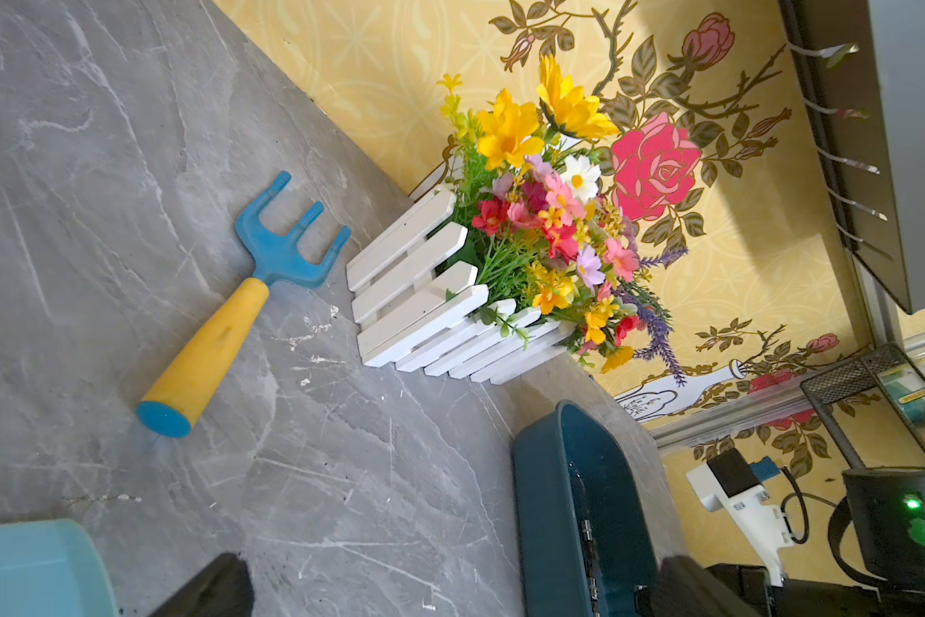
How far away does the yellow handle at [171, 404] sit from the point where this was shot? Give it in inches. 7.8 inches
